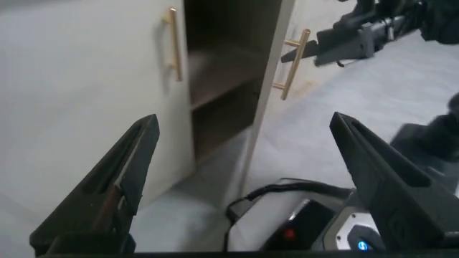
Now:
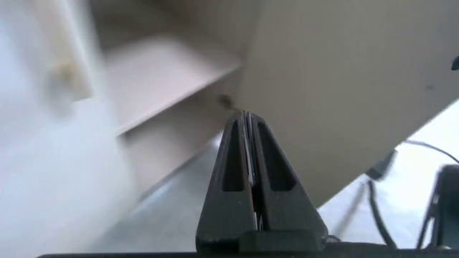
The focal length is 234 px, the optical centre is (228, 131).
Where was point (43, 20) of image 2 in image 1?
[170, 38]
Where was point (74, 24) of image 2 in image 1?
[181, 39]
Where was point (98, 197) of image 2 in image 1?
[172, 156]
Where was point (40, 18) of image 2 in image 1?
[169, 37]
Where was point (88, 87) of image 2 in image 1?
[181, 75]
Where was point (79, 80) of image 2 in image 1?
[179, 71]
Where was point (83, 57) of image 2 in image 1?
[181, 57]
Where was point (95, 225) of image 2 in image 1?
[166, 179]
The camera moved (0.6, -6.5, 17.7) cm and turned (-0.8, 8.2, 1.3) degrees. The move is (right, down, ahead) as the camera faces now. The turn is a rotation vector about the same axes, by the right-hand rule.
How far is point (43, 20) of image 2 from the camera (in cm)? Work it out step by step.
Match in image 1: (170, 38)
Lens distortion: small
Corrected for the turn = (170, 38) rotated by (0.8, -8.2, -1.3) degrees = (130, 31)
Shift in x = 130 − 43 = 87 px
Pixels from centre = 130 − 228 = -98 px
Depth = (focal length × move right − pixels from centre × move ahead) ÷ shift = (234 × 0.6 − (-98) × 17.7) ÷ 87 = (140.4 − (-1734.6)) ÷ 87 = 1875 ÷ 87 = 21.6 cm
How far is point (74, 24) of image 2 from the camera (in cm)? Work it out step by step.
Match in image 1: (181, 39)
Lens distortion: small
Corrected for the turn = (181, 39) rotated by (0.8, -8.2, -1.3) degrees = (142, 33)
Shift in x = 142 − 74 = 68 px
Pixels from centre = 142 − 228 = -86 px
Depth = (focal length × move right − pixels from centre × move ahead) ÷ shift = (234 × 0.6 − (-86) × 17.7) ÷ 68 = (140.4 − (-1522.2)) ÷ 68 = 1662.6 ÷ 68 = 24.4 cm
